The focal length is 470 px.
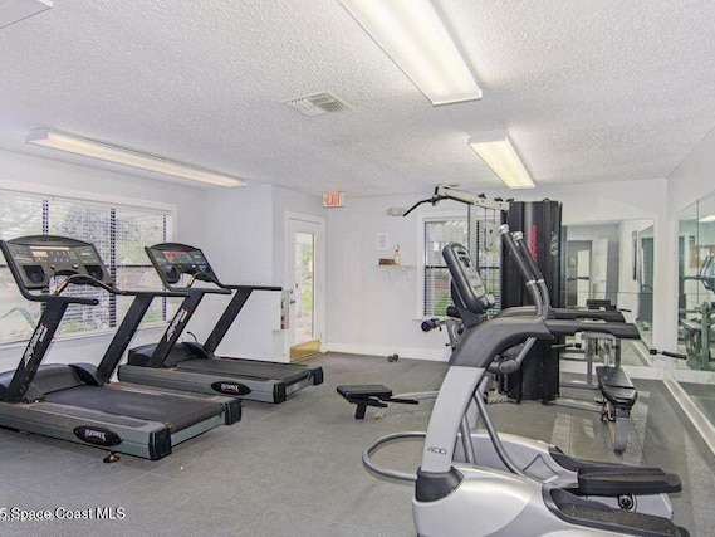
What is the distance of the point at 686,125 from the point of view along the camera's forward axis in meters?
3.54

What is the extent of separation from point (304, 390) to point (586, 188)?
4.38 metres

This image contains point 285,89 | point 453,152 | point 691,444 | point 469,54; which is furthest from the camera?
point 453,152

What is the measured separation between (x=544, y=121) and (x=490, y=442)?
7.68 ft

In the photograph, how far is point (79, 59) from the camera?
251cm

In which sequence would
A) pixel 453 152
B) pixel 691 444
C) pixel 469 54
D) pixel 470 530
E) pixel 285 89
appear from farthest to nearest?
pixel 453 152 > pixel 691 444 > pixel 285 89 > pixel 469 54 > pixel 470 530

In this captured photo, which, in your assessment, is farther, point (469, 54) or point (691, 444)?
point (691, 444)

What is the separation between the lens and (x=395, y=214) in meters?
4.02

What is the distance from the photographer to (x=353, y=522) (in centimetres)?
251

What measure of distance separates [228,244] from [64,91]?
360cm

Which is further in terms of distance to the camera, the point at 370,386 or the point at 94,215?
the point at 94,215

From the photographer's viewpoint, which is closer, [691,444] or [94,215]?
[691,444]

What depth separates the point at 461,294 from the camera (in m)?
2.26

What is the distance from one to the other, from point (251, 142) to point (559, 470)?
11.2ft

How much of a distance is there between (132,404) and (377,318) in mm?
3987

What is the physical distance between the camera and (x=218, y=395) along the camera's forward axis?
4.63m

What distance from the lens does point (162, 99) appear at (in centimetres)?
310

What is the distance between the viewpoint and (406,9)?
184cm

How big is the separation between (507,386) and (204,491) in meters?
3.15

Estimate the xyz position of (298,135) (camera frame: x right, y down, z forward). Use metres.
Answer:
(-0.49, -1.12, 3.90)

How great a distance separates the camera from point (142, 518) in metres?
2.54

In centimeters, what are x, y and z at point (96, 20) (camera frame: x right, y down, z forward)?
(-117, -111, 211)

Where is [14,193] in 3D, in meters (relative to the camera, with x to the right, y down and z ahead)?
(-3.27, -0.72, 4.48)
